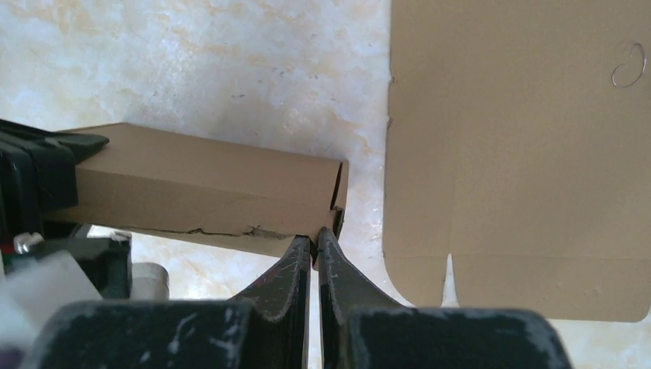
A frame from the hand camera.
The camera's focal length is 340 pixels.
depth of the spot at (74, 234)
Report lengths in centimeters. 16.8 cm
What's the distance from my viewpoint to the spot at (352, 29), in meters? 0.264 m
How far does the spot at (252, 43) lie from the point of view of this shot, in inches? 10.7 in
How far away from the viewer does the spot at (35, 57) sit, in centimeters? 28.6 cm
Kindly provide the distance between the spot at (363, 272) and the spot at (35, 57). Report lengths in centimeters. 34.5 cm
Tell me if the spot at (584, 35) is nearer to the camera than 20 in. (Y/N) Y
